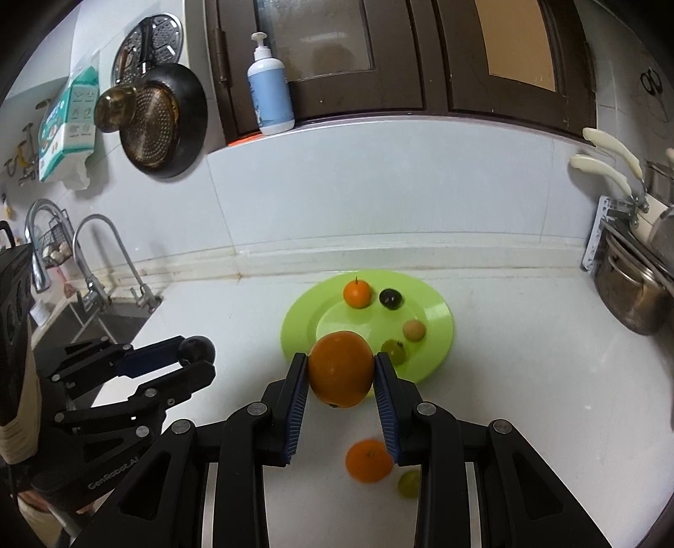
1. Camera-to-plate near (438, 312) range (centimeters)?
31.4 cm.
2. Estimate how far from the lens the surface at (431, 205) is. Use centimeters.
37.3 cm.
3. If I'm looking through this camera, how far away is the pan near (162, 124) (centimeters)?
27.7 cm.
